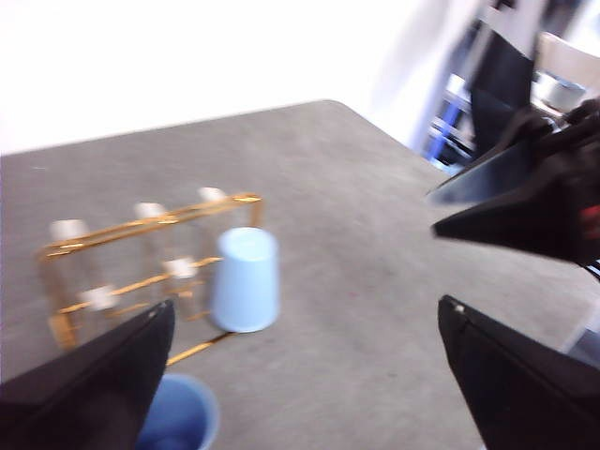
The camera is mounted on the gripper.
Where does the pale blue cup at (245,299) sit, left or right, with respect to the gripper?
Left
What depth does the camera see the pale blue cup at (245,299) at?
49.6 cm
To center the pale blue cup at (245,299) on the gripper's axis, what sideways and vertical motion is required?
Left 7.2 cm, then down 18.3 cm
